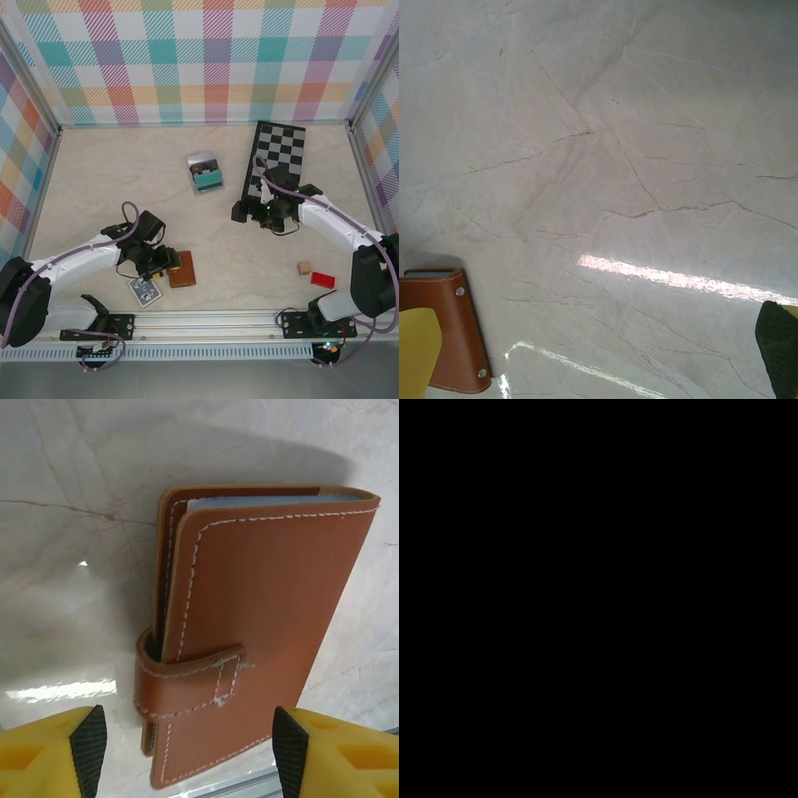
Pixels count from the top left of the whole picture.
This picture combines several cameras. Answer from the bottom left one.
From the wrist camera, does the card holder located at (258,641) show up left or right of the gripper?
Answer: Right.
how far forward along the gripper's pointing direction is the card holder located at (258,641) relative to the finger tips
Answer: 1.7 cm.
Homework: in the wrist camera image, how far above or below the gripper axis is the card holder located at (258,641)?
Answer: 1.6 cm up.
